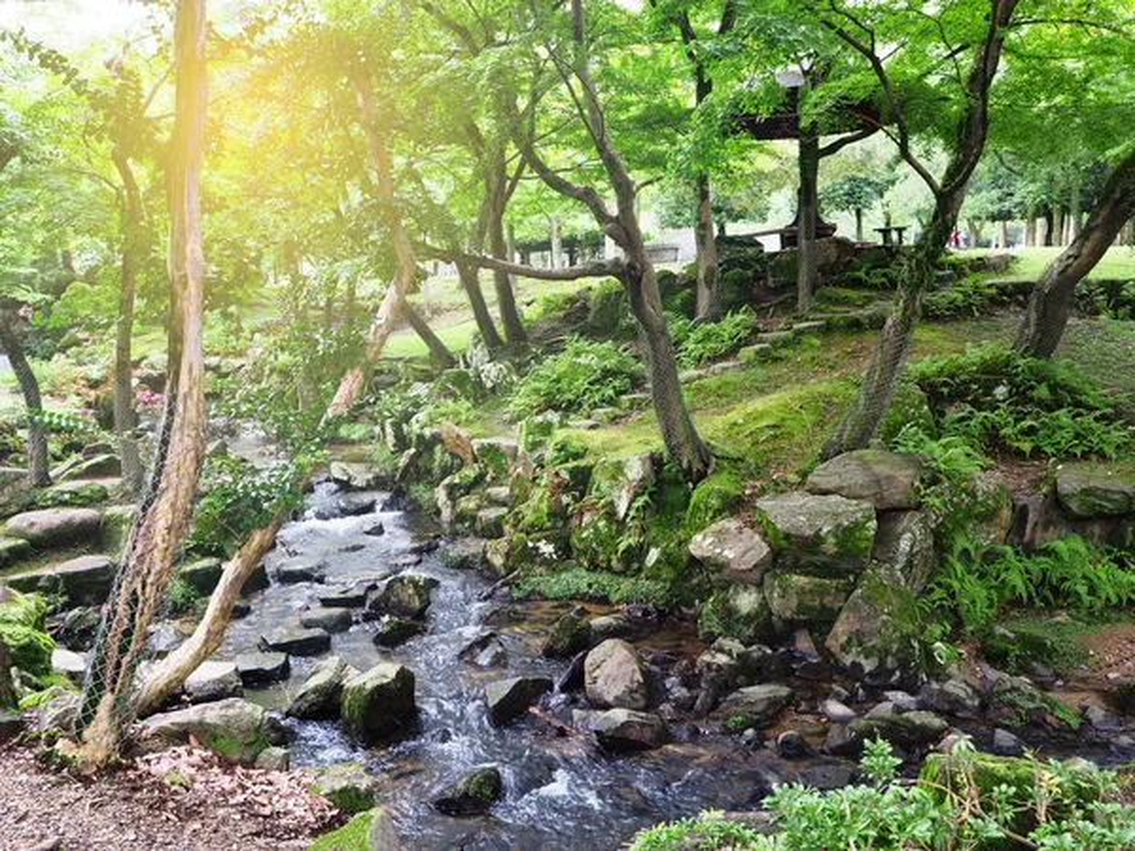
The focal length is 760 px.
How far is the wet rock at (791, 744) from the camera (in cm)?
734.4
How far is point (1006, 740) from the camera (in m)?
7.047
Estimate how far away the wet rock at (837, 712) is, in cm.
779.7
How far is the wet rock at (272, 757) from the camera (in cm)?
682.6
